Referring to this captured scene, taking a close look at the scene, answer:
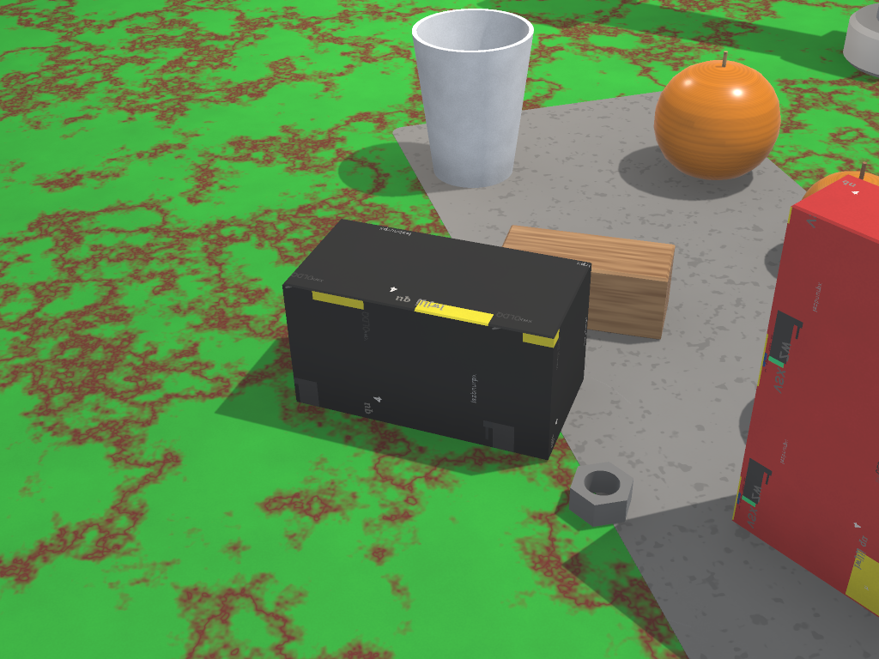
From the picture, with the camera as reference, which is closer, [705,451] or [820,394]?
[820,394]

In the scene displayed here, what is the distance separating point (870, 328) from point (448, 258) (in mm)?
212

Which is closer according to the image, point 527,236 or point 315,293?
point 315,293

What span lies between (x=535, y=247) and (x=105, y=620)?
0.296m

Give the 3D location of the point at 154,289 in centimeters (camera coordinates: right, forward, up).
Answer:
(-17.0, 65.6, 2.4)

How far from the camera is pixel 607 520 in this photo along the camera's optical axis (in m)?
0.489

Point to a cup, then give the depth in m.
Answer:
(473, 91), 0.701 m

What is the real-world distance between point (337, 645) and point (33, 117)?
583 millimetres

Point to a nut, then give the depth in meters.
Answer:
(600,504), 0.482 meters

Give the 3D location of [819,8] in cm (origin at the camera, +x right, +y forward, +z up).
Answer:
(35.3, 102.3, 29.9)

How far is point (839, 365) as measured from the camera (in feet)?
1.344

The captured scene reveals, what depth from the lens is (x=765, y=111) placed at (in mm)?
706

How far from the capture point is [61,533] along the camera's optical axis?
19.46 inches

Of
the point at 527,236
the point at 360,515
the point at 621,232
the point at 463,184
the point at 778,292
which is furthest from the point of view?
the point at 463,184

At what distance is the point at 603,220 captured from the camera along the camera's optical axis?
0.711 meters

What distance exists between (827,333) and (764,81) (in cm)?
35.4

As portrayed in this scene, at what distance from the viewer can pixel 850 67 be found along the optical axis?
2.978 ft

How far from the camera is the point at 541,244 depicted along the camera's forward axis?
0.611m

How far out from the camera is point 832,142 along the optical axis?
79.7 centimetres
